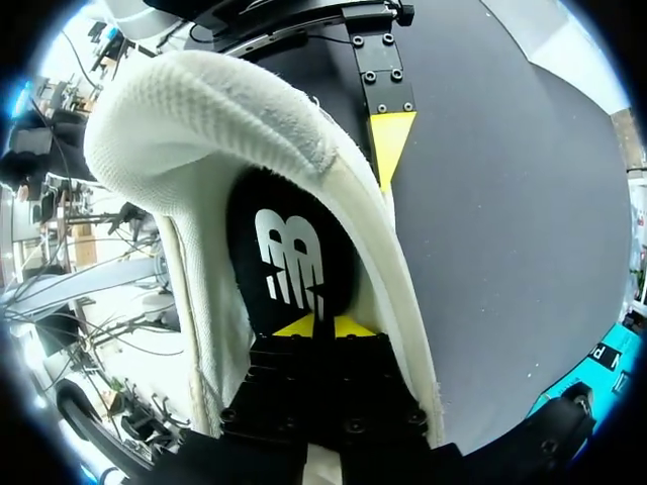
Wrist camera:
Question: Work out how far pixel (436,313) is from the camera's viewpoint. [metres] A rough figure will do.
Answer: ~0.12 metres

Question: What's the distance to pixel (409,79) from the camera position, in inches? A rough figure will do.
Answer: ~4 inches

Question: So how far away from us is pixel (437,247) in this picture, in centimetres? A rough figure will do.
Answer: ~12 centimetres

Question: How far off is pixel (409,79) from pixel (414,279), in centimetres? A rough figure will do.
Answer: ~14 centimetres

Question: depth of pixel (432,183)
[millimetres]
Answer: ~116 millimetres

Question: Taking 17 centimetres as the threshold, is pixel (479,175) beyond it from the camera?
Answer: no

